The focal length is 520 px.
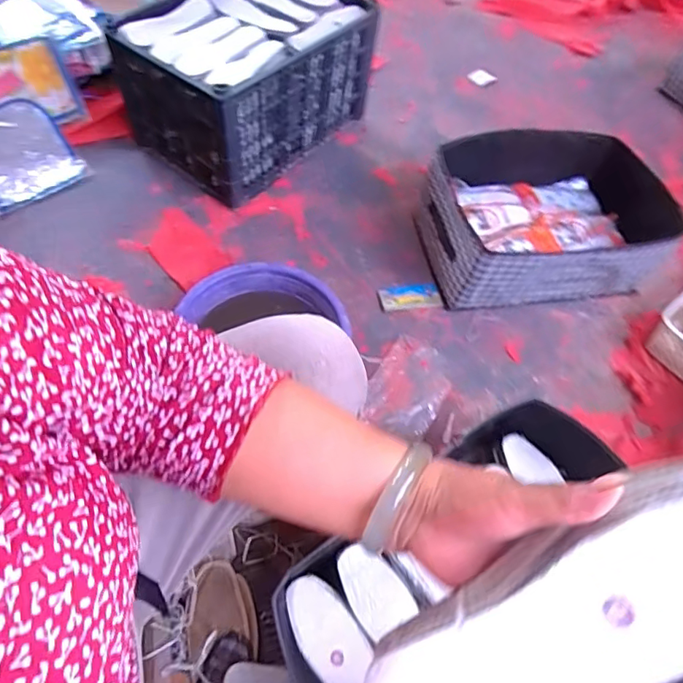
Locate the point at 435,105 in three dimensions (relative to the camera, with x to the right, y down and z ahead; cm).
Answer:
(26.7, -67.1, 145.9)

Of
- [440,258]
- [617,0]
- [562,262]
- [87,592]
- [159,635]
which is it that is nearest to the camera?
[87,592]

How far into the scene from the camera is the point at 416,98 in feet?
4.73

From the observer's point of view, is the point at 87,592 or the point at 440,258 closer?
the point at 87,592

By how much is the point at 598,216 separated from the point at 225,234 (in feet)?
2.68

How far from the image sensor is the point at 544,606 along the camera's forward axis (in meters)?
0.27

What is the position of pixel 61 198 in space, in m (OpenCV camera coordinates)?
(-0.661, -0.337, 1.187)

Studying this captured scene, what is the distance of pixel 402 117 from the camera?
141.0 centimetres

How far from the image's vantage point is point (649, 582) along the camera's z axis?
25.7cm

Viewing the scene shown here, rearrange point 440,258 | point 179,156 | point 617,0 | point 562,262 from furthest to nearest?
point 617,0
point 179,156
point 440,258
point 562,262

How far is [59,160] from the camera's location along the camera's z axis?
1.20m

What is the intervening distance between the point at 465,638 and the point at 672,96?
178.1cm

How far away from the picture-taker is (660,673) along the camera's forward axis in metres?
0.25

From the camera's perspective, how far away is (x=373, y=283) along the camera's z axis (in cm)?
106.9

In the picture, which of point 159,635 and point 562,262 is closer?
point 159,635

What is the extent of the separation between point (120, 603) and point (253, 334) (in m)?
0.22

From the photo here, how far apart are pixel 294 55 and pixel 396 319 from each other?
21.95 inches

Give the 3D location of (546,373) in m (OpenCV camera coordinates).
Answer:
(0.386, 0.059, 0.989)

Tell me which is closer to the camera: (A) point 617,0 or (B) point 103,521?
(B) point 103,521

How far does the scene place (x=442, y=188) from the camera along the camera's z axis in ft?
3.25

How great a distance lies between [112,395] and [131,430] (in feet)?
0.12

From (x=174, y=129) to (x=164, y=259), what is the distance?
295 millimetres

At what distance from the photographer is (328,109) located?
1220 millimetres
